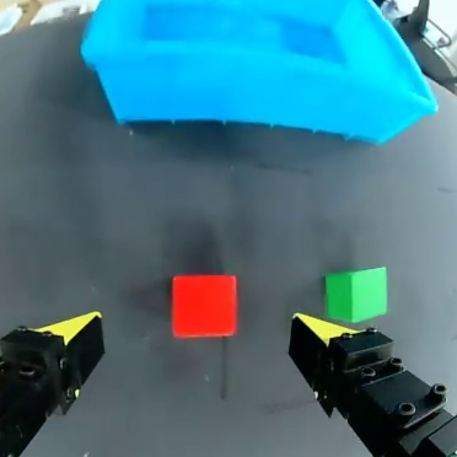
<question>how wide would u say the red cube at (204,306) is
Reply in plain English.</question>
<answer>That'd be about 3 cm.</answer>
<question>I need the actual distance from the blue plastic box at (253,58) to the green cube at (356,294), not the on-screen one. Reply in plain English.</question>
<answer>roughly 14 cm</answer>
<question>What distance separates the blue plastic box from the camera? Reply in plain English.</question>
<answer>Its depth is about 10 cm.</answer>
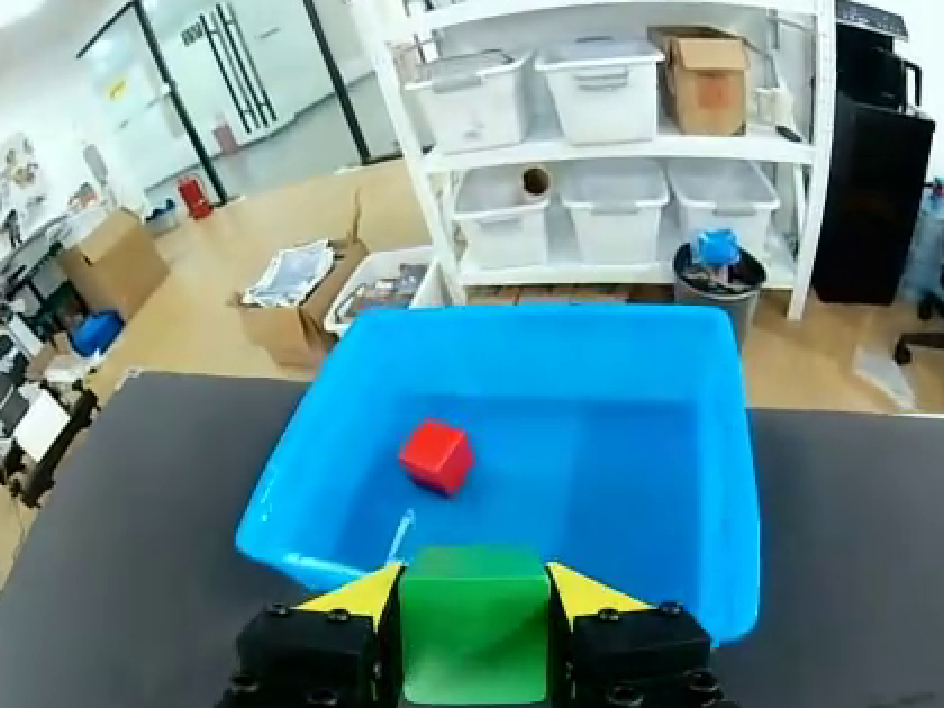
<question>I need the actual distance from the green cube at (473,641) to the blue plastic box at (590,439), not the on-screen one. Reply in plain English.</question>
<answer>roughly 19 cm</answer>
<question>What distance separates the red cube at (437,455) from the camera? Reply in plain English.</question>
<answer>Its depth is about 26 cm.</answer>
